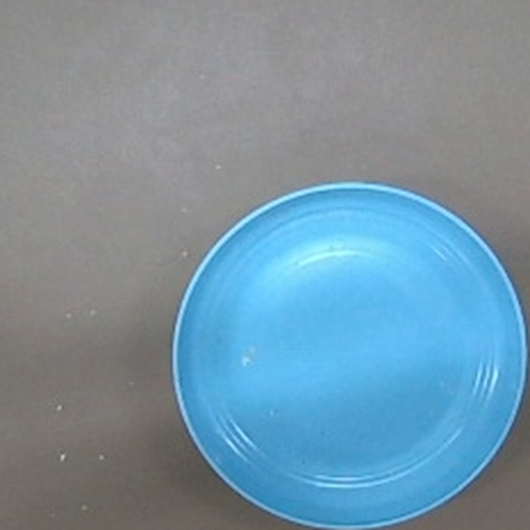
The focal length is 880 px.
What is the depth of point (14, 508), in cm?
53.0
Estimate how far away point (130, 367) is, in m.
0.52
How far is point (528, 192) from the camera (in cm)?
51.0
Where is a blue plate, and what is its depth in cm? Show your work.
Location: (349, 365)
Edge pixels: (174, 357), (524, 357)
Size in pixels = 524 - 174 = 350 px
True size ≈ 19.8 cm
Distance from the camera = focal length · true size / size in pixels = 880 · 19.8 / 350 = 49.8 cm
